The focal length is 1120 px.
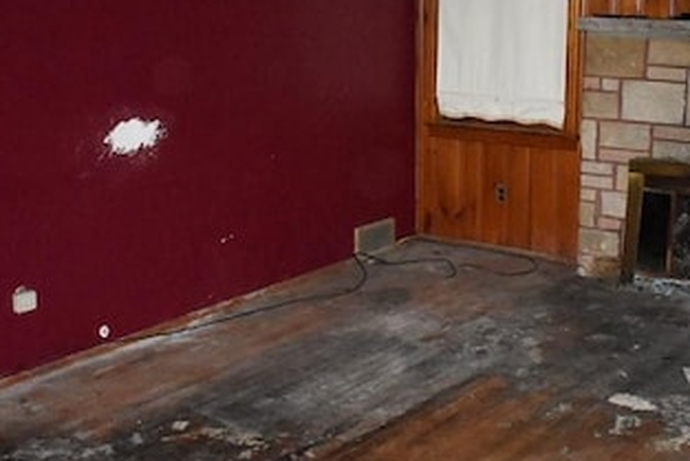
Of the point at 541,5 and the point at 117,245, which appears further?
the point at 541,5

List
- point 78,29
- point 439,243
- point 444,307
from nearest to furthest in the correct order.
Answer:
point 78,29
point 444,307
point 439,243

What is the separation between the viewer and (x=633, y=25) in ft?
17.9

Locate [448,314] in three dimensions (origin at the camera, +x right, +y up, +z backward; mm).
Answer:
(486, -392, -5197)

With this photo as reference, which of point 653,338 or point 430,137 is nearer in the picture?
point 653,338

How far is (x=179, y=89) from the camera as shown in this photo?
16.3ft

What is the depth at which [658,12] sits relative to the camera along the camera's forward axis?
5.50m

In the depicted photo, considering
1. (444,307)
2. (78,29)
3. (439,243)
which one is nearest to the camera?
(78,29)

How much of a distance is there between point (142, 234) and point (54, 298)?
500 millimetres

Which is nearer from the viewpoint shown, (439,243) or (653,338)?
(653,338)

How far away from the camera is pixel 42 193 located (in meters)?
4.49

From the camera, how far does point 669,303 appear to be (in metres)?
5.34

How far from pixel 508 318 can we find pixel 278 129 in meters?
1.47

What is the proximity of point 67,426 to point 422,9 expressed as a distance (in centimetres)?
331

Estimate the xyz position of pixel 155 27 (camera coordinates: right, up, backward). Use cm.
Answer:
(-79, 85, -480)

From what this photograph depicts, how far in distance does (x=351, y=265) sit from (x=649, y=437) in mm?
2520

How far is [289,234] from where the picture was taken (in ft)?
18.7

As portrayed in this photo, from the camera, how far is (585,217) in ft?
19.1

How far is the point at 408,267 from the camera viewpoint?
19.7 ft

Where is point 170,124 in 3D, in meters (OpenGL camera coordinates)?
(-0.75, 0.46, -4.95)

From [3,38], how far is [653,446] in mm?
2770

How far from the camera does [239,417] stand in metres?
4.07

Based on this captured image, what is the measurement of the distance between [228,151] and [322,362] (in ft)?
3.97
